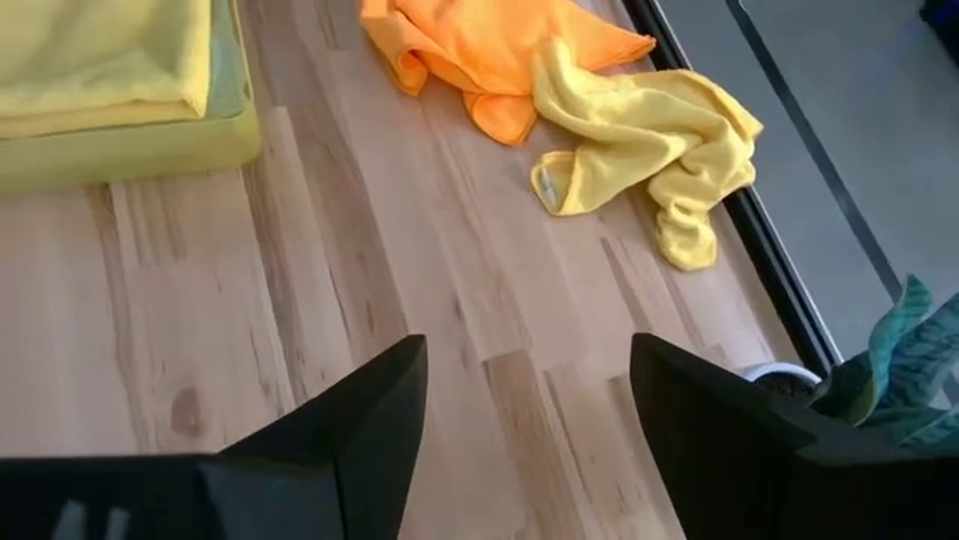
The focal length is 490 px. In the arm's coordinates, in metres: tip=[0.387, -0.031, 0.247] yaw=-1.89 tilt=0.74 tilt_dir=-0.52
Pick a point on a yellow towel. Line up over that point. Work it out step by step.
Yellow towel: pixel (667, 128)
Spot straight below the gripper: (438, 423)
Error right in the picture ~ 0.188 m
Error up in the picture ~ 0.247 m
Picture right, in the arm's axes = (cos(yaw), sin(yaw)) = (cos(-1.89), sin(-1.89)) = (-0.314, -0.949)
Picture up, in the arm's axes = (-sin(yaw), cos(yaw)) = (0.949, -0.314)
Move = error right * picture right + error up * picture up = 0.188 * (-0.314, -0.949) + 0.247 * (0.949, -0.314) = (0.175, -0.256) m
Goal = tip + move = (0.387, -0.031) + (0.175, -0.256) = (0.562, -0.287) m
Distance to move = sqrt(0.175**2 + (-0.256)**2) = 0.310 m
Lined up to begin with (within 0.02 m)? 0.310 >= 0.02, so no
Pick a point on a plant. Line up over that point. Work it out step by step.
Plant: pixel (877, 392)
Spot straight below the gripper: (438, 423)
Error right in the picture ~ 0.182 m
Error up in the picture ~ 0.005 m
Picture right, in the arm's axes = (cos(yaw), sin(yaw)) = (cos(-1.89), sin(-1.89)) = (-0.314, -0.949)
Picture up, in the arm's axes = (-sin(yaw), cos(yaw)) = (0.949, -0.314)
Move = error right * picture right + error up * picture up = 0.182 * (-0.314, -0.949) + 0.005 * (0.949, -0.314) = (-0.052, -0.174) m
Goal = tip + move = (0.387, -0.031) + (-0.052, -0.174) = (0.335, -0.205) m
Distance to move = sqrt((-0.052)**2 + (-0.174)**2) = 0.182 m
Lined up to begin with (within 0.02 m)? 0.182 >= 0.02, so no
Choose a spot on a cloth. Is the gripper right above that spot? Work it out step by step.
Cloth: pixel (465, 39)
Spot straight below the gripper: (438, 423)
Error right in the picture ~ 0.008 m
Error up in the picture ~ 0.324 m
Picture right, in the arm's axes = (cos(yaw), sin(yaw)) = (cos(-1.89), sin(-1.89)) = (-0.314, -0.949)
Picture up, in the arm's axes = (-sin(yaw), cos(yaw)) = (0.949, -0.314)
Move = error right * picture right + error up * picture up = 0.008 * (-0.314, -0.949) + 0.324 * (0.949, -0.314) = (0.305, -0.109) m
Goal = tip + move = (0.387, -0.031) + (0.305, -0.109) = (0.692, -0.140) m
Distance to move = sqrt(0.305**2 + (-0.109)**2) = 0.324 m
Lined up (within 0.02 m)? 0.324 >= 0.02, so no
